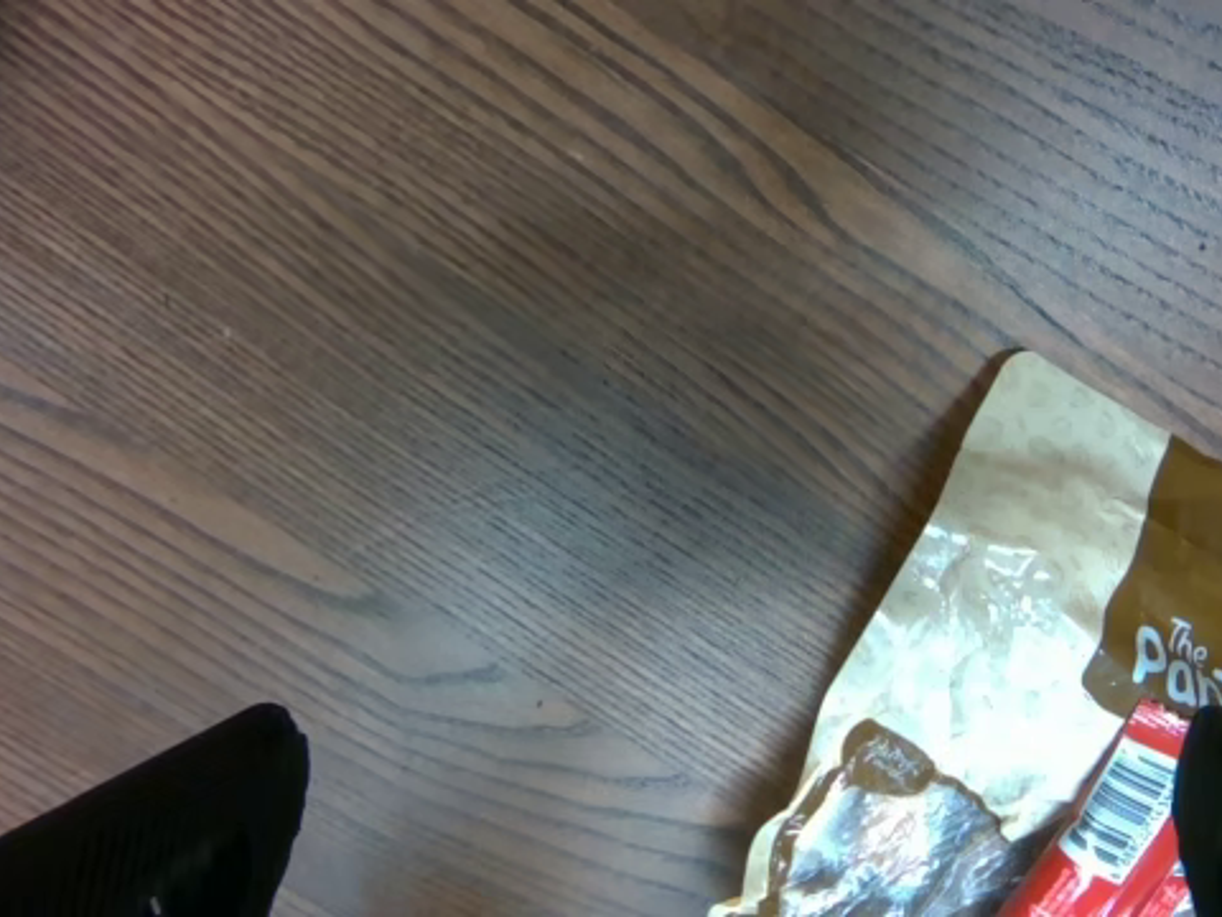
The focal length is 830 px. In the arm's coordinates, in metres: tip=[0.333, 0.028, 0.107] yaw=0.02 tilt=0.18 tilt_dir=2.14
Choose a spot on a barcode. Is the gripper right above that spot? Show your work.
Barcode: pixel (1108, 849)
Where the gripper would land: (770, 461)
Error right in the picture: about 0.080 m
Error up in the picture: about -0.077 m
Picture right, in the arm's axes = (cos(yaw), sin(yaw)) = (cos(0.02), sin(0.02)) = (1.000, 0.020)
Picture up, in the arm's axes = (-sin(yaw), cos(yaw)) = (-0.020, 1.000)
Move = error right * picture right + error up * picture up = 0.080 * (1.000, 0.020) + (-0.077) * (-0.020, 1.000) = (0.082, -0.075) m
New position = tip + move = (0.333, 0.028) + (0.082, -0.075) = (0.415, -0.047) m
Distance to move = sqrt(0.082^2 + (-0.075)^2) = 0.111 m
Lined up (within 0.02 m)? 0.111 >= 0.02, so no
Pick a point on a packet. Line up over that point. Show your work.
Packet: pixel (1118, 576)
Where the gripper would land: (770, 461)
Error right in the picture: about 0.080 m
Error up in the picture: about -0.019 m
Picture right, in the arm's axes = (cos(yaw), sin(yaw)) = (cos(0.02), sin(0.02)) = (1.000, 0.020)
Picture up, in the arm's axes = (-sin(yaw), cos(yaw)) = (-0.020, 1.000)
Move = error right * picture right + error up * picture up = 0.080 * (1.000, 0.020) + (-0.019) * (-0.020, 1.000) = (0.080, -0.017) m
New position = tip + move = (0.333, 0.028) + (0.080, -0.017) = (0.413, 0.011) m
Distance to move = sqrt(0.080^2 + (-0.017)^2) = 0.082 m
Lined up before moving (within 0.02 m)? 0.082 >= 0.02, so no
